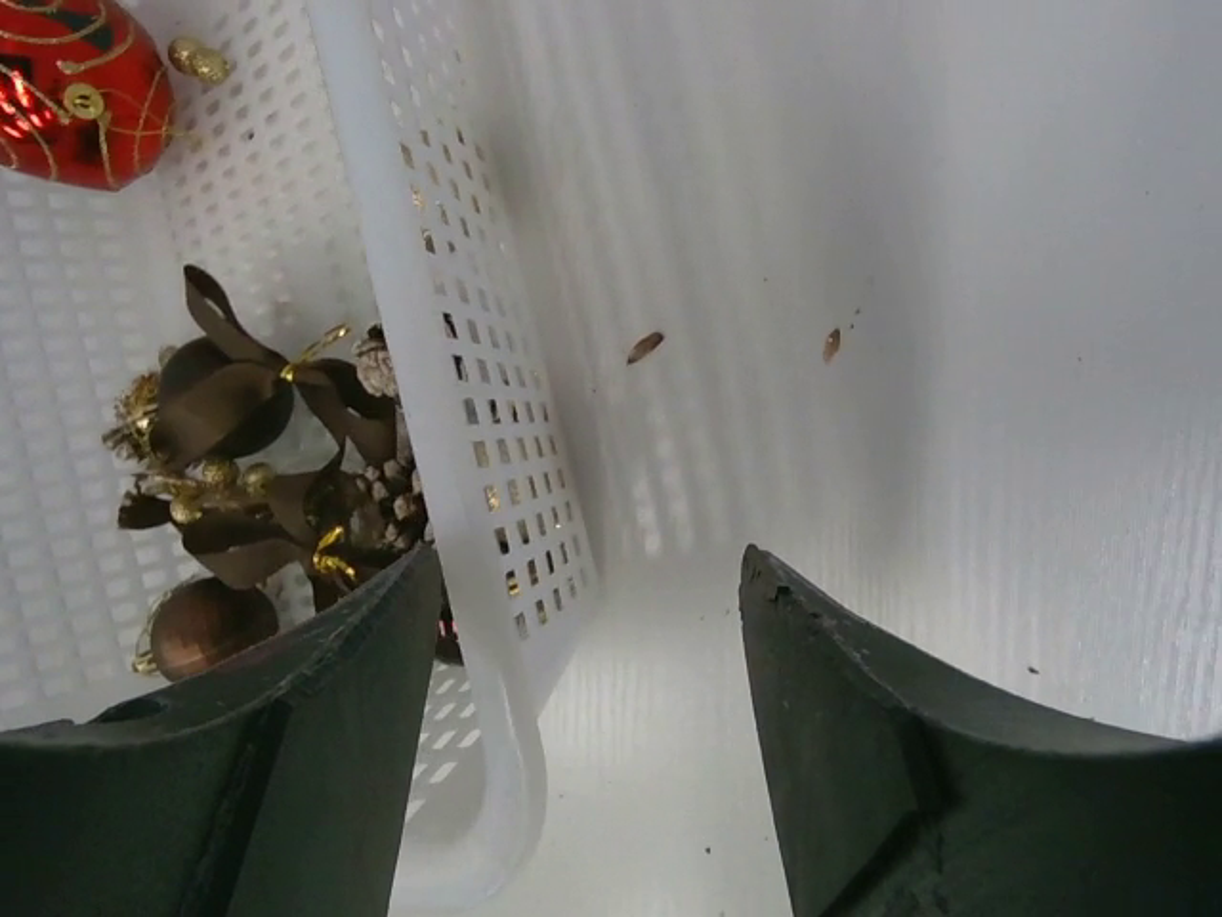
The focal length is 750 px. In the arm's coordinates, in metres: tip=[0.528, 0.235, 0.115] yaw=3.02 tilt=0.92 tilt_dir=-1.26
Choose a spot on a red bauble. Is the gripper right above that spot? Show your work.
Red bauble: at (86, 96)
Spot straight below the gripper: (737, 514)
Gap right in the picture ≈ -0.233 m
Gap up in the picture ≈ 0.147 m
Picture right, in the arm's axes = (cos(yaw), sin(yaw)) = (cos(3.02), sin(3.02)) = (-0.993, 0.121)
Picture up, in the arm's axes = (-sin(yaw), cos(yaw)) = (-0.121, -0.993)
Move = gap right × picture right + gap up × picture up = -0.233 × (-0.993, 0.121) + 0.147 × (-0.121, -0.993) = (0.214, -0.174) m
Target = tip + move = (0.528, 0.235) + (0.214, -0.174) = (0.742, 0.061) m
Distance to move = √(0.214² + (-0.174)²) = 0.276 m
Lined up (within 0.02 m)? 0.276 ≥ 0.02, so no
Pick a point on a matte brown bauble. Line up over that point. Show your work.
Matte brown bauble: at (205, 621)
Spot straight below the gripper: (737, 514)
Gap right in the picture ≈ -0.206 m
Gap up in the picture ≈ -0.053 m
Picture right, in the arm's axes = (cos(yaw), sin(yaw)) = (cos(3.02), sin(3.02)) = (-0.993, 0.121)
Picture up, in the arm's axes = (-sin(yaw), cos(yaw)) = (-0.121, -0.993)
Move = gap right × picture right + gap up × picture up = -0.206 × (-0.993, 0.121) + (-0.053) × (-0.121, -0.993) = (0.211, 0.028) m
Target = tip + move = (0.528, 0.235) + (0.211, 0.028) = (0.739, 0.263) m
Distance to move = √(0.211² + 0.028²) = 0.213 m
Lined up to begin with (within 0.02 m)? 0.213 ≥ 0.02, so no
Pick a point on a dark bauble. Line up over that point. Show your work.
Dark bauble: at (197, 358)
Spot straight below the gripper: (737, 514)
Gap right in the picture ≈ -0.188 m
Gap up in the picture ≈ 0.050 m
Picture right, in the arm's axes = (cos(yaw), sin(yaw)) = (cos(3.02), sin(3.02)) = (-0.993, 0.121)
Picture up, in the arm's axes = (-sin(yaw), cos(yaw)) = (-0.121, -0.993)
Move = gap right × picture right + gap up × picture up = -0.188 × (-0.993, 0.121) + 0.050 × (-0.121, -0.993) = (0.181, -0.072) m
Target = tip + move = (0.528, 0.235) + (0.181, -0.072) = (0.709, 0.163) m
Distance to move = √(0.181² + (-0.072)²) = 0.195 m
Lined up to begin with (within 0.02 m)? 0.195 ≥ 0.02, so no
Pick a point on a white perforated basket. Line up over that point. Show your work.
White perforated basket: at (291, 201)
Spot straight below the gripper: (737, 514)
Gap right in the picture ≈ -0.180 m
Gap up in the picture ≈ 0.113 m
Picture right, in the arm's axes = (cos(yaw), sin(yaw)) = (cos(3.02), sin(3.02)) = (-0.993, 0.121)
Picture up, in the arm's axes = (-sin(yaw), cos(yaw)) = (-0.121, -0.993)
Move = gap right × picture right + gap up × picture up = -0.180 × (-0.993, 0.121) + 0.113 × (-0.121, -0.993) = (0.165, -0.134) m
Target = tip + move = (0.528, 0.235) + (0.165, -0.134) = (0.693, 0.101) m
Distance to move = √(0.165² + (-0.134)²) = 0.213 m
Lined up to begin with (within 0.02 m)? 0.213 ≥ 0.02, so no
